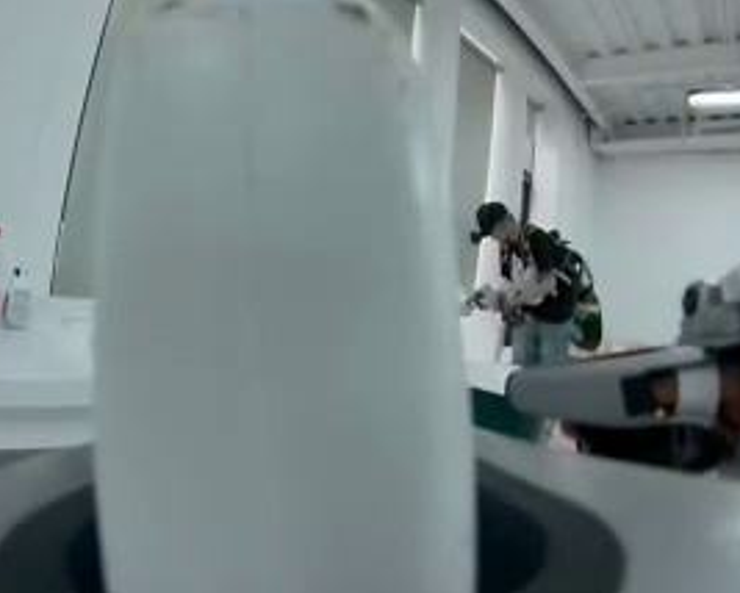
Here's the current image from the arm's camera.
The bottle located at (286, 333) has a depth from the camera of 2 inches.
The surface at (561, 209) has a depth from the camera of 138 inches.
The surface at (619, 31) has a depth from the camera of 102 inches.
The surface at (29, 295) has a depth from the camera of 29 inches.
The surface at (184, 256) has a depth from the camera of 2 inches.
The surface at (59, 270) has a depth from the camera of 41 inches.
